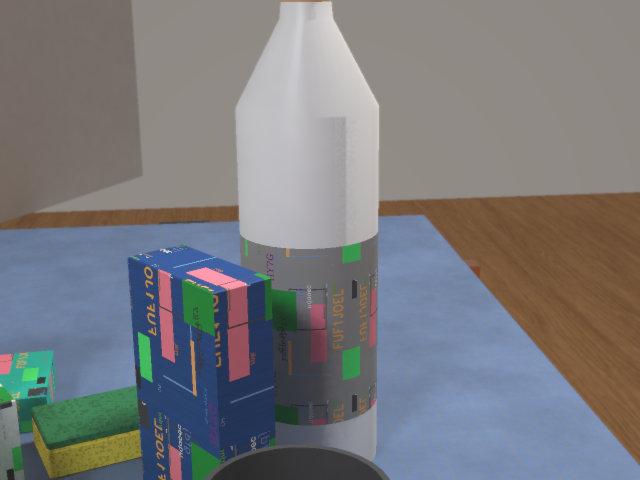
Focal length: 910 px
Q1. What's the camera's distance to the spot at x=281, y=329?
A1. approximately 21.7 inches

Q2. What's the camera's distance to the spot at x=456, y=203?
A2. approximately 200.0 inches

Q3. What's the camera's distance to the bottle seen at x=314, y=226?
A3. approximately 20.9 inches

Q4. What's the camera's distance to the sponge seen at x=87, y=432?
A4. approximately 23.1 inches

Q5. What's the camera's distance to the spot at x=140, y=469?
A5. approximately 23.4 inches

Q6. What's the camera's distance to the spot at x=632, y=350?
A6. approximately 120.4 inches

